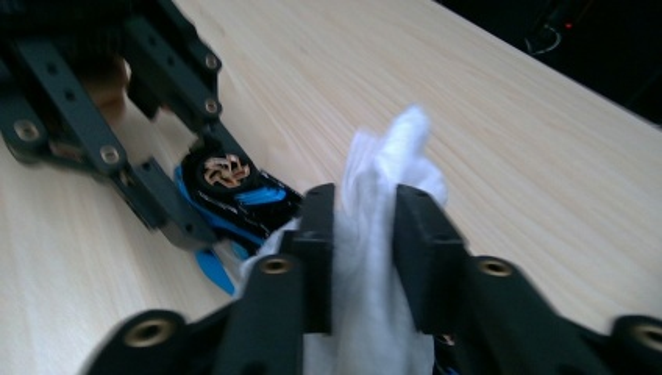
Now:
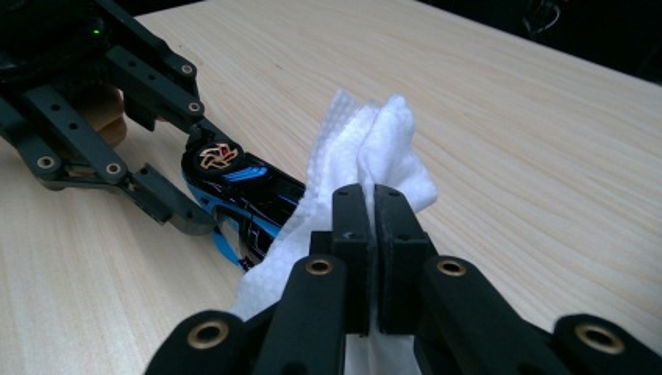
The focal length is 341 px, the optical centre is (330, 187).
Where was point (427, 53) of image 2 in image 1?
[450, 61]
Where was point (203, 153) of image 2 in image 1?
moved
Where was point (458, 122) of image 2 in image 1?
[478, 137]
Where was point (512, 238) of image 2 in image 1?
[525, 260]
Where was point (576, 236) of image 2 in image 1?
[584, 266]
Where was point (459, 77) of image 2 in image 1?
[481, 91]
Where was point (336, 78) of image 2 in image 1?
[361, 72]
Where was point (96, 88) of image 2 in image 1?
moved
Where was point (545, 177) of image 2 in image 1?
[557, 204]
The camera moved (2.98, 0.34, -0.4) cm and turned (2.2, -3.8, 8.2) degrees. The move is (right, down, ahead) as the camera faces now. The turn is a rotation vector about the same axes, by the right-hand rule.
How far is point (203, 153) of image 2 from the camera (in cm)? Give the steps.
Same point in image 1: it moved, so can't triangulate
Estimated depth ≈ 15.6 cm
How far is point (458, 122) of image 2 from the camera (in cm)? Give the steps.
Same point in image 1: (478, 137)
Lens distortion: small
Without the rotation = (478, 137) rotated by (-2.2, 3.8, -8.2) degrees = (497, 126)
Shift in x = 497 − 458 = 39 px
Pixels from centre = 497 − 330 = 167 px
Depth = (focal length × move right − pixels from centre × move ahead) / shift = (341 × 2.98 − 167 × (-0.4)) / 39 = (1016.18 − (-66.8)) / 39 = 1082.98 / 39 = 27.8 cm
